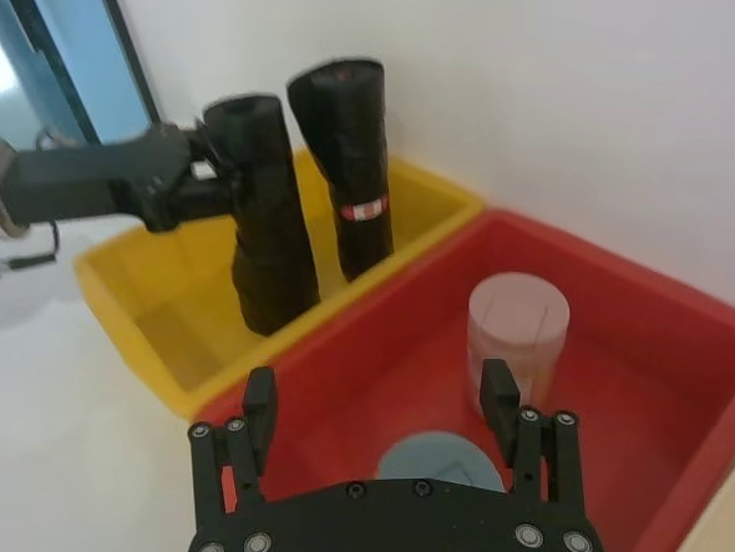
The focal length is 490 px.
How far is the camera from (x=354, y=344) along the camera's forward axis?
0.29 m

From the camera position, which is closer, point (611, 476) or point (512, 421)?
point (512, 421)

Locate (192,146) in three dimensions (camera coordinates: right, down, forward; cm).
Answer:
(-9.6, -7.1, 26.6)

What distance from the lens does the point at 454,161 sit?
1.185ft

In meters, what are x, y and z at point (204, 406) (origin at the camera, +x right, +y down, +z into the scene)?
(-0.080, 0.064, 0.238)

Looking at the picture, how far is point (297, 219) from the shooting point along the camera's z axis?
303 mm

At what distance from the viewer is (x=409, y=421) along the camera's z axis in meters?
0.30

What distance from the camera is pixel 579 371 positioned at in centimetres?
31.1

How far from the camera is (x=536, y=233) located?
1.036ft

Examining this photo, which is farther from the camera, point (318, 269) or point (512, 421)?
point (318, 269)

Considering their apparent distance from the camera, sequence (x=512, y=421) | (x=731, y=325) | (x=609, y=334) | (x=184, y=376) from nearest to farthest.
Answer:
(x=512, y=421) < (x=731, y=325) < (x=609, y=334) < (x=184, y=376)

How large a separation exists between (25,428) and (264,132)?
26.2 centimetres

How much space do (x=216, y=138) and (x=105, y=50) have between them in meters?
1.15

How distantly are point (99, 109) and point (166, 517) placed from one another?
1.46m

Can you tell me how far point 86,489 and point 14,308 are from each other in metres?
0.21

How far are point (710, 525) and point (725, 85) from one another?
0.18 m

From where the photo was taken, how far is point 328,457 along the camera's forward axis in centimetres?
28.7

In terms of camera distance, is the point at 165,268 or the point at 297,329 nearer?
the point at 297,329

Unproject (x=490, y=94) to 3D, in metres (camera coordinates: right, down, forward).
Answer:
(0.077, -0.114, 0.307)

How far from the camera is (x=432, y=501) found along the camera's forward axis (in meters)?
0.11

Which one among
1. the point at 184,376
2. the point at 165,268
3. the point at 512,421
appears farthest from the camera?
the point at 165,268

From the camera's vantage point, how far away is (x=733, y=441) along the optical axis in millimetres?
199
